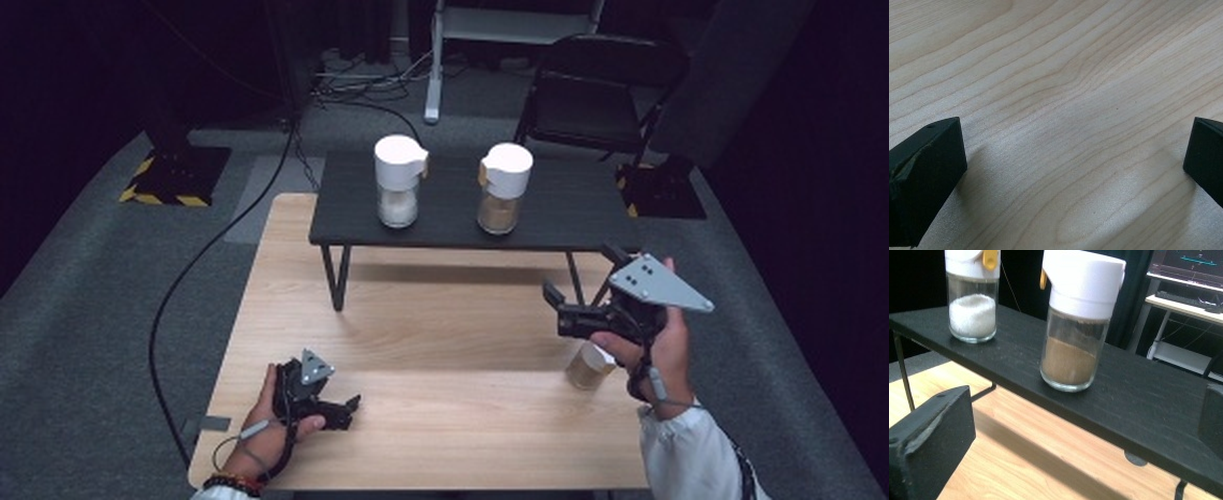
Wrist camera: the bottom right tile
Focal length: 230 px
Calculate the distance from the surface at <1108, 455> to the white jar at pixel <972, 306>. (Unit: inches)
13.1 inches
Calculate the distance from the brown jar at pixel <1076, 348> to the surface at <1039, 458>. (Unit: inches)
10.2 inches
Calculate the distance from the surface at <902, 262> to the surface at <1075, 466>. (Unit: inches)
54.2 inches
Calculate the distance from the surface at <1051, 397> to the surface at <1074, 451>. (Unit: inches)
9.8 inches
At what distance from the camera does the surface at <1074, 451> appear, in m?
0.420 meters
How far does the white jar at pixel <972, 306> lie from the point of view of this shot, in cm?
26.7 centimeters
